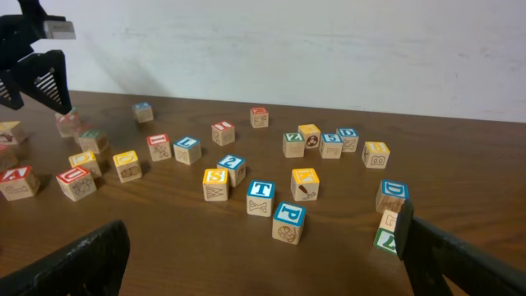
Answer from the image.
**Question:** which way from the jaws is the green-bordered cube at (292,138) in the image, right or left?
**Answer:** right

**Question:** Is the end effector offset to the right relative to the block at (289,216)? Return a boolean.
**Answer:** false

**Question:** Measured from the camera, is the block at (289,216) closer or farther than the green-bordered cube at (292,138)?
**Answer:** closer

